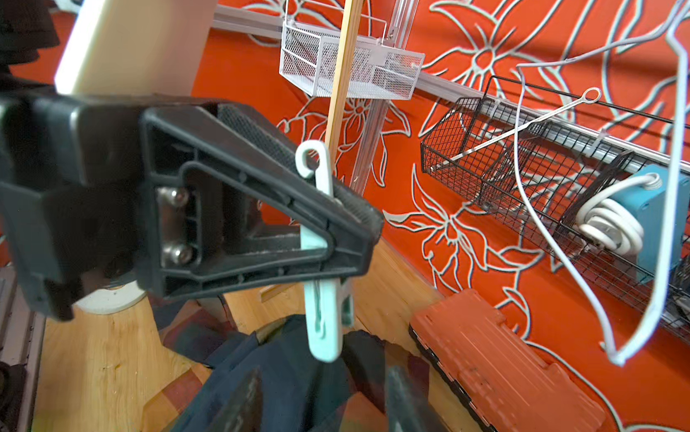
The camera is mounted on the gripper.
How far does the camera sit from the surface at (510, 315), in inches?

23.2 in

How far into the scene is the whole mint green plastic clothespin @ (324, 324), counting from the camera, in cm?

10.2 cm

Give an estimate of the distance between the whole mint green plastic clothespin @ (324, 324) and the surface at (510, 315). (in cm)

61.5 cm

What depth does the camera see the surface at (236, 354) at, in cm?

24.2 cm

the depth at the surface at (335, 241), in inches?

3.7 in

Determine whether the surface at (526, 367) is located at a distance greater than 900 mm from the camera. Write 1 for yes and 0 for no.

0

